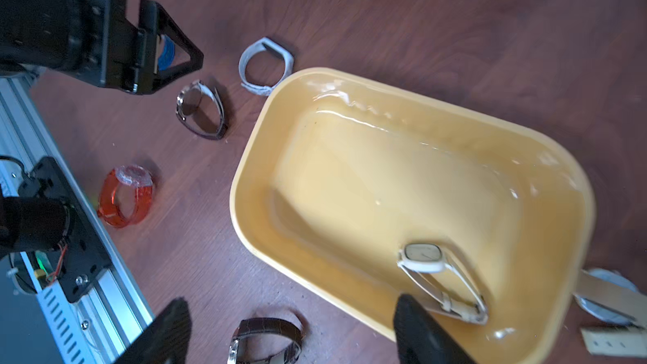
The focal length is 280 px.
<question>The yellow storage box at pixel (543,153) less wide than 8 centimeters? Write 1 for yes and 0 for no.</question>
<answer>0</answer>
<question>Say which is nearer to the lens: the yellow storage box at pixel (543,153) or the white-strapped watch at pixel (423,255).</question>
<answer>The yellow storage box.</answer>
